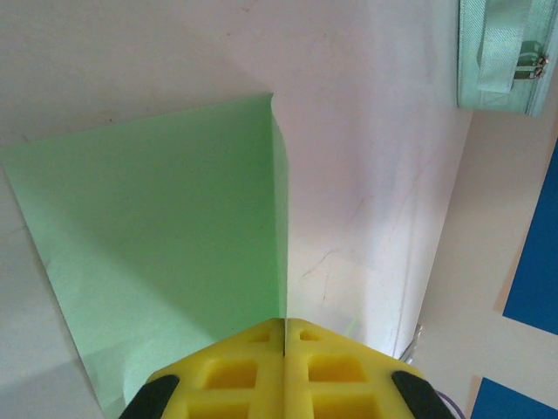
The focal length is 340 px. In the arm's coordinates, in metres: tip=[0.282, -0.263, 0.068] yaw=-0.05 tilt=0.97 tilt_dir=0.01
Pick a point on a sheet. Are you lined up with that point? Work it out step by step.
Sheet: at (166, 253)
Spot straight below the gripper: (165, 278)
Error right in the picture: about 0.002 m
Error up in the picture: about 0.009 m
Picture right, in the arm's axes = (cos(yaw), sin(yaw)) = (cos(-0.05), sin(-0.05)) = (0.999, -0.050)
Picture up, in the arm's axes = (-sin(yaw), cos(yaw)) = (0.050, 0.999)
Move = error right * picture right + error up * picture up = 0.002 * (0.999, -0.050) + 0.009 * (0.050, 0.999) = (0.002, 0.009) m
Target = tip + move = (0.282, -0.263) + (0.002, 0.009) = (0.284, -0.254) m
Length of the move = sqrt(0.002^2 + 0.009^2) = 0.009 m
Lined up (within 0.02 m)? 0.009 < 0.02, so yes
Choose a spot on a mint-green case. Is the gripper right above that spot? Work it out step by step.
Mint-green case: at (506, 52)
Spot straight below the gripper: (165, 278)
Error right in the picture: about 0.387 m
Error up in the picture: about 0.076 m
Picture right, in the arm's axes = (cos(yaw), sin(yaw)) = (cos(-0.05), sin(-0.05)) = (0.999, -0.050)
Picture up, in the arm's axes = (-sin(yaw), cos(yaw)) = (0.050, 0.999)
Move = error right * picture right + error up * picture up = 0.387 * (0.999, -0.050) + 0.076 * (0.050, 0.999) = (0.390, 0.057) m
Target = tip + move = (0.282, -0.263) + (0.390, 0.057) = (0.672, -0.206) m
Length of the move = sqrt(0.390^2 + 0.057^2) = 0.394 m
Lined up (within 0.02 m)? 0.394 >= 0.02, so no
